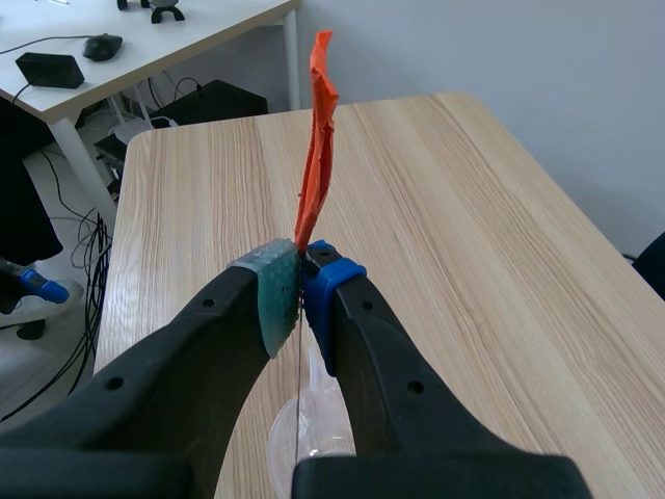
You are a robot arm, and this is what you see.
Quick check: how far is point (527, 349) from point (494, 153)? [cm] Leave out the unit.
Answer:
34.2
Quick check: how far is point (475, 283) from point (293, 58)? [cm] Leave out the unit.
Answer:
102.0
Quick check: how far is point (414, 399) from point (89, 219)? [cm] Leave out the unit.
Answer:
188.7
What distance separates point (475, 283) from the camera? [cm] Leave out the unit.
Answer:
47.0
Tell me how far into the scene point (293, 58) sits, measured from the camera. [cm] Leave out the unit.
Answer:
122.8
